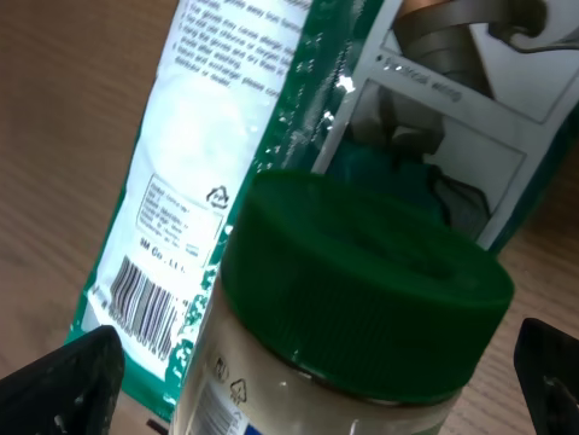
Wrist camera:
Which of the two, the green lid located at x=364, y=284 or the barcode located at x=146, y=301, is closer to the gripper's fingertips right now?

The green lid.

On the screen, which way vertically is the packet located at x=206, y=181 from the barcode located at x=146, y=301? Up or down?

Up.

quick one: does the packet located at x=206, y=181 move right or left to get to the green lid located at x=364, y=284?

Right.

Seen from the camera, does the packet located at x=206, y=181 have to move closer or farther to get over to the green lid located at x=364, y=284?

Closer.

